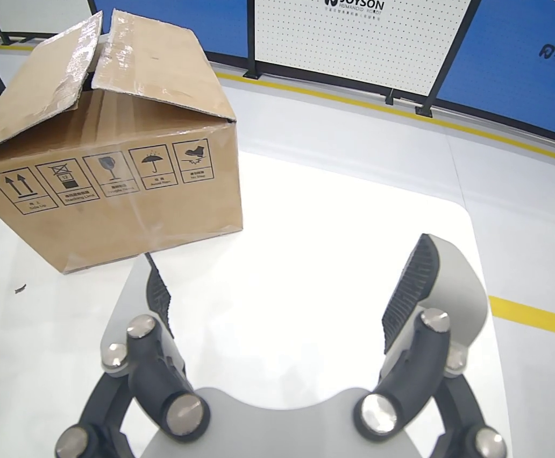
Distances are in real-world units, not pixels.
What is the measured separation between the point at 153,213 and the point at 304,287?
199 millimetres

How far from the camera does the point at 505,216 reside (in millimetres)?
1329

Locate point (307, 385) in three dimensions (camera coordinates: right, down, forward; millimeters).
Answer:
(29, 160, 261)

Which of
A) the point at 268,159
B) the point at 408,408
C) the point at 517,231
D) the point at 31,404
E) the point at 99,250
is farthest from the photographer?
the point at 517,231

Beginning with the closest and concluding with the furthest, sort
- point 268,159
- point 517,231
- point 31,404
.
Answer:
point 31,404 < point 268,159 < point 517,231

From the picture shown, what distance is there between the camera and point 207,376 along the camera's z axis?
0.263m

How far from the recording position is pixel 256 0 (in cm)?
162.6

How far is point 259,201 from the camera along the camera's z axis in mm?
414

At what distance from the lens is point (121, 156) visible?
0.243m

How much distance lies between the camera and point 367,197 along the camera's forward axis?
0.433 metres

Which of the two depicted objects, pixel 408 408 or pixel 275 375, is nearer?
pixel 408 408

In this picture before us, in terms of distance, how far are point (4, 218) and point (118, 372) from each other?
0.273 m

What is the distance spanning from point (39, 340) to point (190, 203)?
21.0 cm

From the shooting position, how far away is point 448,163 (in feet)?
5.220

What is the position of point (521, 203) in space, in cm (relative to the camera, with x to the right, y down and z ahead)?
(145.2, -14.1, 140.1)

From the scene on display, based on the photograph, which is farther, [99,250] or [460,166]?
[460,166]

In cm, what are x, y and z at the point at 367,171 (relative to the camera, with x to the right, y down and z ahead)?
(51.4, -31.4, 148.7)

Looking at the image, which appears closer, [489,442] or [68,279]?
[489,442]

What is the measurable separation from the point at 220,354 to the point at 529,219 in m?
1.831

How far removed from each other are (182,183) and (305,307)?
19.9cm

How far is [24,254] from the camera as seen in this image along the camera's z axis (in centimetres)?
34.1

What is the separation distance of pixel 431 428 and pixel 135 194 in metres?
0.379

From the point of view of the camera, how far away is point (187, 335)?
0.287 m
